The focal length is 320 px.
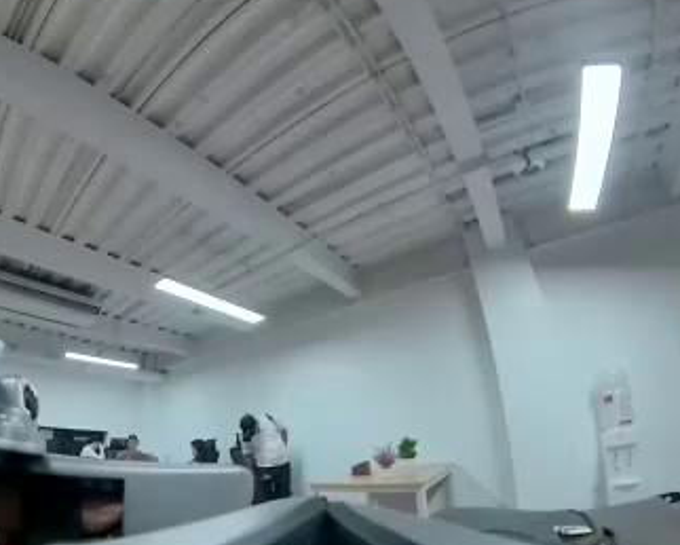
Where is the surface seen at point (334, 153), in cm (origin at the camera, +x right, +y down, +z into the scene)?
(-3.7, -92.0, 244.0)

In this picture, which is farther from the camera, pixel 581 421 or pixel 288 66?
pixel 581 421

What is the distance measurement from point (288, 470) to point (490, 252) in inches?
130.52

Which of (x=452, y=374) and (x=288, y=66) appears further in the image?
(x=452, y=374)

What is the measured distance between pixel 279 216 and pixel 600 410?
10.568 ft

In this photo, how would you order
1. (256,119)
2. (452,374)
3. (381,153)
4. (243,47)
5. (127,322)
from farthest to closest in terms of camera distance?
(127,322) → (452,374) → (381,153) → (256,119) → (243,47)

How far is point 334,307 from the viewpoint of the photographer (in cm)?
404.8

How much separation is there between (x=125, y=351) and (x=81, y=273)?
3.513 meters

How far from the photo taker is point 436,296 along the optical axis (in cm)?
342.4

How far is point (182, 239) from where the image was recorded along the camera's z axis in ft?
10.080

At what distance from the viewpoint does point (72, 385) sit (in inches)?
183.59

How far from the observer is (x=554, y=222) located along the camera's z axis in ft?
9.830

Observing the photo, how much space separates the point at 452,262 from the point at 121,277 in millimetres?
3650

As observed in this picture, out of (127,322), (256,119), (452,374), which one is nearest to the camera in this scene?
(256,119)

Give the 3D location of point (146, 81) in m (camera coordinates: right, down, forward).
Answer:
(-1.146, -1.218, 1.679)

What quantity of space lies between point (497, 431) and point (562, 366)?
2.845 ft

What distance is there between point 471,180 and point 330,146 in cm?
105.9

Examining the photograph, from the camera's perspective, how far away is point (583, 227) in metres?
2.817

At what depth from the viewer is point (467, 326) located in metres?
3.128

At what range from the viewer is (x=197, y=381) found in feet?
16.472

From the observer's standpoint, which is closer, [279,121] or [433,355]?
[279,121]

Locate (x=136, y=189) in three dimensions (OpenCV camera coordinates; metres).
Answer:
(-1.661, -0.746, 2.376)

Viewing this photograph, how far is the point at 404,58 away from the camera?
5.960 ft
